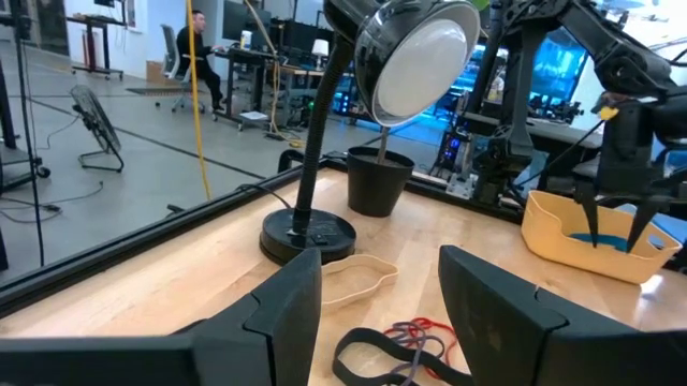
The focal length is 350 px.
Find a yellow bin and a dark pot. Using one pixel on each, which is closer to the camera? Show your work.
Yellow bin: at (633, 264), depth ≈ 51.3 cm
Dark pot: at (378, 180), depth ≈ 56.6 cm
Depths: 51.3 < 56.6
Closer: yellow bin
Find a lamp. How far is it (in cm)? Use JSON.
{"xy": [409, 38], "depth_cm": 28.1}
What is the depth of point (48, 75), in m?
4.760
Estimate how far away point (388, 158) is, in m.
0.654
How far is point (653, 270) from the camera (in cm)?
50.9
